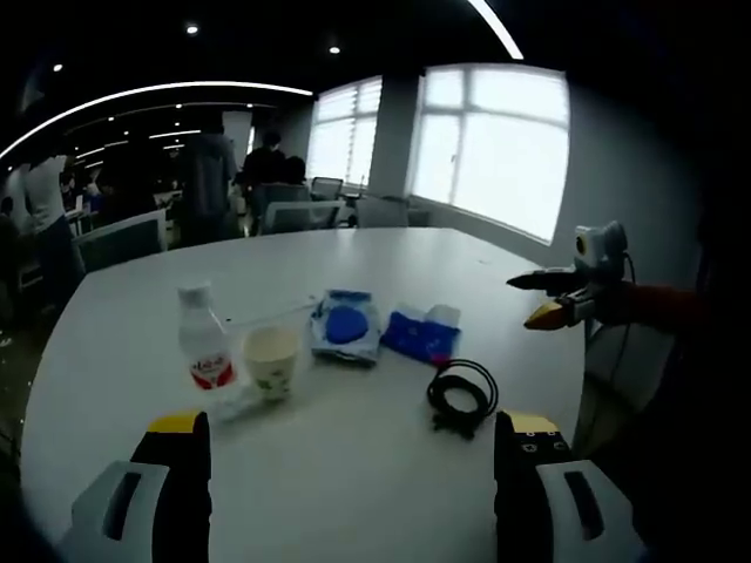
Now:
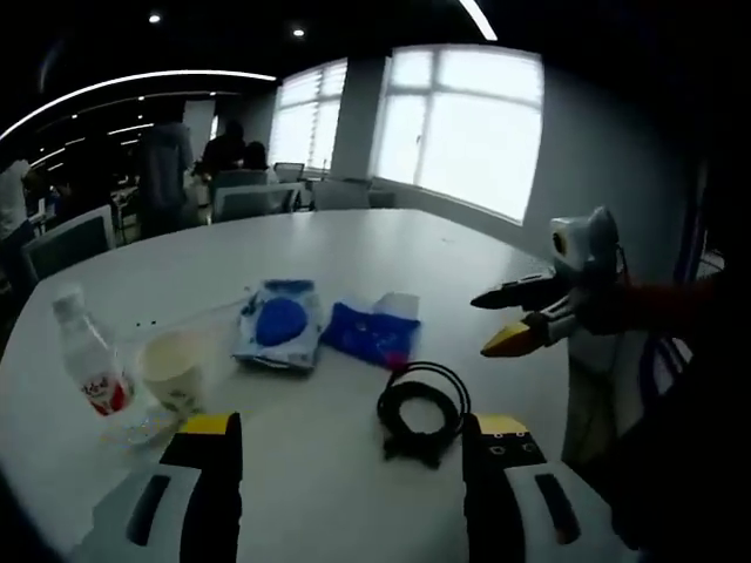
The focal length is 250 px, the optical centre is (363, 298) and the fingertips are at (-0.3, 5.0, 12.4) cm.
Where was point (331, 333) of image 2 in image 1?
[389, 336]
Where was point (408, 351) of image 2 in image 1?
[451, 352]
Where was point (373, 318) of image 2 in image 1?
[423, 325]
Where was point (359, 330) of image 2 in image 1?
[411, 334]
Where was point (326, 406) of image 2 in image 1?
[388, 391]
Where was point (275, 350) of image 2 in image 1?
[346, 346]
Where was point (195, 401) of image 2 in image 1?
[288, 382]
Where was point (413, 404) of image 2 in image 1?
[454, 391]
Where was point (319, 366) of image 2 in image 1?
[380, 361]
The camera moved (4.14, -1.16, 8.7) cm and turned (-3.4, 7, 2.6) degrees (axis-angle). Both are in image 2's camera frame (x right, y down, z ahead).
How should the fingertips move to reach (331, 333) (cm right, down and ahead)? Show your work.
Same point in image 1: (389, 336)
Lens distortion: small
With the camera's turn undone = (389, 336) rotated by (3.4, -7, -2.6) degrees = (360, 320)
Disparity in x = 360 − 331 = 29 px
Pixels from centre = 360 − 363 = -3 px
Depth = (focal length × move right − pixels from centre × move ahead) ÷ disparity = (250 × 4.14 − (-3) × 8.7) ÷ 29 = (1035 − (-26.1)) ÷ 29 = 1061.1 ÷ 29 = 36.6 cm
Right of the camera ≈ -4.8 cm
Down from the camera ≈ 5.3 cm
Offset = (right, down, depth) − fingertips = (-4.8, 5.3, 36.6) − (-0.3, 5.0, 12.4) = (-4.5, 0.3, 24.2) cm
Between the fingers? no
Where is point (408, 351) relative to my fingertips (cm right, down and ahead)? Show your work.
Same point in image 1: (451, 352)
Lens distortion: too large to triangulate
Estimated depth ≈ 35.2 cm
Right of the camera ≈ 6.5 cm
Down from the camera ≈ 7.7 cm
Offset = (right, down, depth) − fingertips = (6.5, 7.7, 35.2) − (-0.3, 5.0, 12.4) = (6.8, 2.7, 22.8) cm
Between the fingers? no
